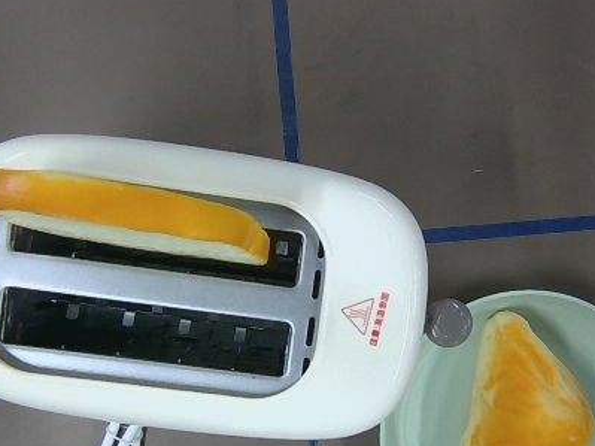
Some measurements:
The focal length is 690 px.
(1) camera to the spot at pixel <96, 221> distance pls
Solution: 24.1 centimetres.
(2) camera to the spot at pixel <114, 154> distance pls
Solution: 31.8 centimetres.
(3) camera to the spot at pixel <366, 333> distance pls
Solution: 31.3 centimetres.
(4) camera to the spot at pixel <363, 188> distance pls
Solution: 31.8 centimetres.
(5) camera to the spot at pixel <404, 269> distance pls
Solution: 31.3 centimetres.
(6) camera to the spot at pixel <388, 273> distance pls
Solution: 31.3 centimetres.
